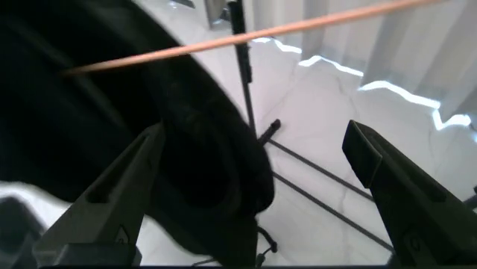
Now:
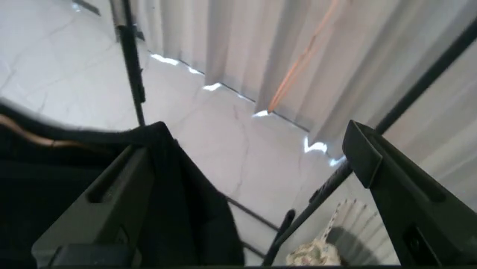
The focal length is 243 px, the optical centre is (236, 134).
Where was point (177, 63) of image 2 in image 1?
[268, 40]
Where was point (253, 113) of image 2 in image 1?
[361, 85]
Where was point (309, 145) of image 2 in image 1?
[444, 119]
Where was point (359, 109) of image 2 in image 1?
out of view
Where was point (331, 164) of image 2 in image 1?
[475, 139]
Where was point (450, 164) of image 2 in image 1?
out of view
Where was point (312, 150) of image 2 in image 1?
[449, 125]
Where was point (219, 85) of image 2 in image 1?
[318, 58]
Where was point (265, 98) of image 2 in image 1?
[376, 67]
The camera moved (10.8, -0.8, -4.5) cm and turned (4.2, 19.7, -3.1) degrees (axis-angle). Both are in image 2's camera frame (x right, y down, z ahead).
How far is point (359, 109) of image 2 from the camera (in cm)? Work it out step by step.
Match in image 1: out of view, so can't triangulate
Depth ≈ 120.6 cm
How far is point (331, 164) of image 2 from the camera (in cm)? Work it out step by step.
Match in image 1: (475, 139)
Lens distortion: too large to triangulate
Depth ≈ 142.9 cm
